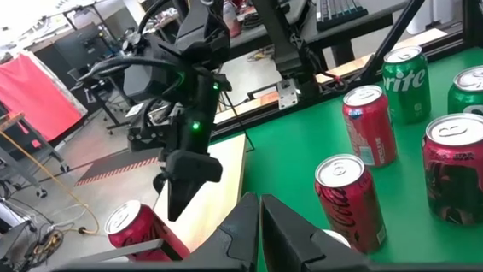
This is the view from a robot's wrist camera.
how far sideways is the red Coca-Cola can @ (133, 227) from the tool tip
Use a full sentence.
For the fingers to line up with the red Coca-Cola can @ (133, 227), the hand should shift 0.113m left.
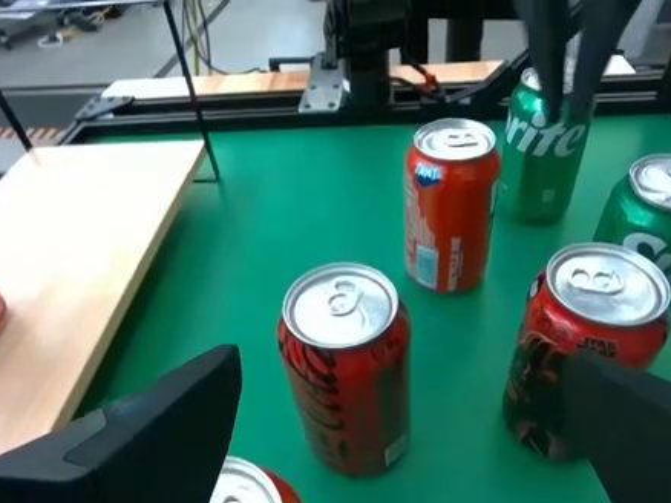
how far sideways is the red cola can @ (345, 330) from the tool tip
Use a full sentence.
For the fingers to line up with the red cola can @ (345, 330), the hand should shift 0.016m left.
